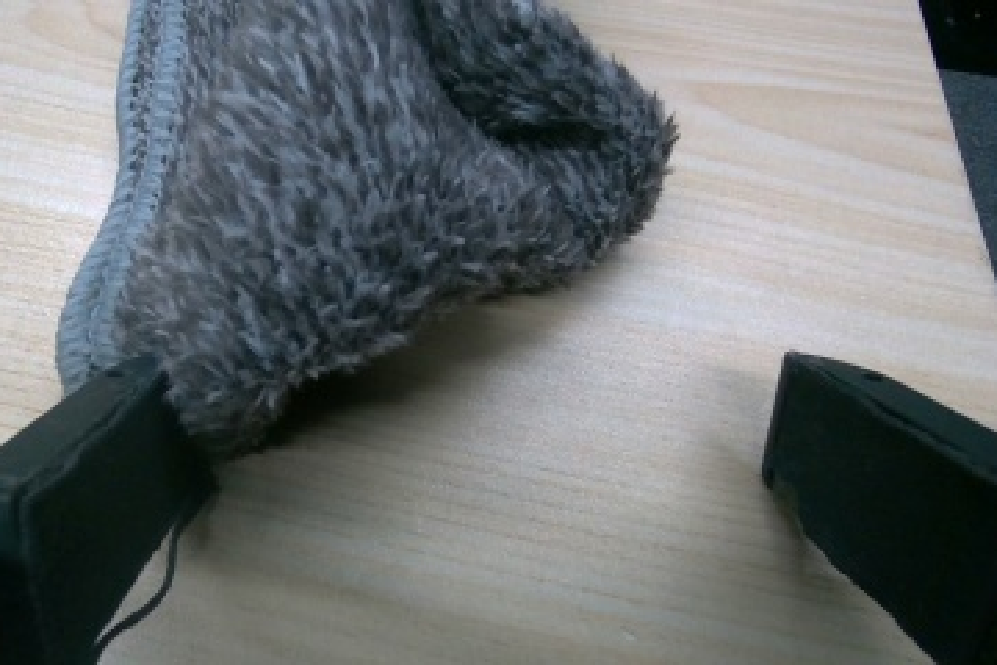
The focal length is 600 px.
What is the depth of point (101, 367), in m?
0.084
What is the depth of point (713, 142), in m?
0.134
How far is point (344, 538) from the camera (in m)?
0.095
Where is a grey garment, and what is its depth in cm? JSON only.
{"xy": [394, 156], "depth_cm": 6.9}
